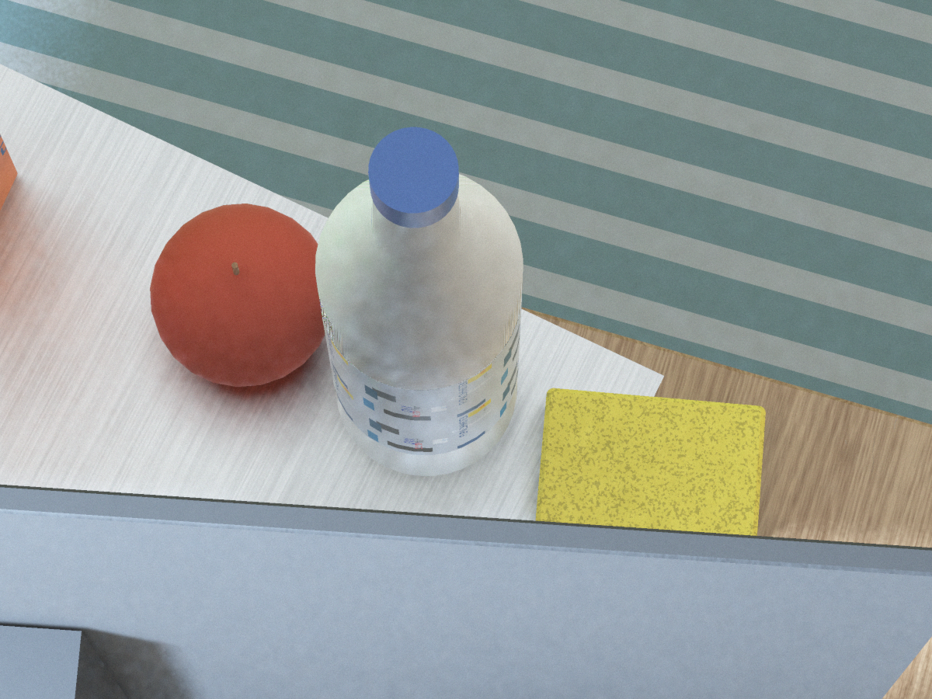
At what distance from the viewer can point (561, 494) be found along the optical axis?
135.0cm

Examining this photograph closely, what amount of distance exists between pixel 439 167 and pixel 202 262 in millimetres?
255

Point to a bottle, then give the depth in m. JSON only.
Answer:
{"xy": [422, 308], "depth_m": 1.171}

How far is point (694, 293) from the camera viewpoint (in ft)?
7.677

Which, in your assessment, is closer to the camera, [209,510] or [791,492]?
[209,510]

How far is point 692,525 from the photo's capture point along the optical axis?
1.347m

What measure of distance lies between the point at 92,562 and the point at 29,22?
147.2cm

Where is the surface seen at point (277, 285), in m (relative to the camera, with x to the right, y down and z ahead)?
(-0.076, -0.026, 1.329)

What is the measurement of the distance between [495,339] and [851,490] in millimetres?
235

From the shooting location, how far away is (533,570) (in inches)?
36.59

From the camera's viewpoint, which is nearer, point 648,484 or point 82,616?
point 82,616

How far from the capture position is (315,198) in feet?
7.737

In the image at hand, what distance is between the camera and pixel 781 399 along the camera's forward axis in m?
1.386

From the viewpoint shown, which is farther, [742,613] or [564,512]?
[564,512]

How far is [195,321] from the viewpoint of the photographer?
1.330 m

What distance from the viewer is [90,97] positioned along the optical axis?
2.378 metres

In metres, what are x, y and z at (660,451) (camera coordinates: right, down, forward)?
(0.080, 0.042, 1.355)

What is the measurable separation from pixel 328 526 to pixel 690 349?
4.735ft
